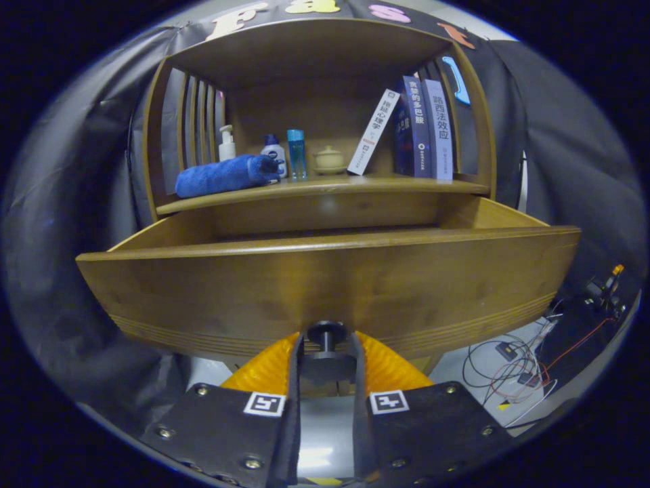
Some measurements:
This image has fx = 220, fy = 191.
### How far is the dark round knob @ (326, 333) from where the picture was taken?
It's about 13.6 centimetres away.

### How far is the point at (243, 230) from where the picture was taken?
It's about 43.1 centimetres away.

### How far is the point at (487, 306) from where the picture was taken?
It's about 13.7 centimetres away.

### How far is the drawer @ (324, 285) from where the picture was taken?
It's about 13.1 centimetres away.

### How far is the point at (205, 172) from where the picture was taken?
It's about 31.1 centimetres away.

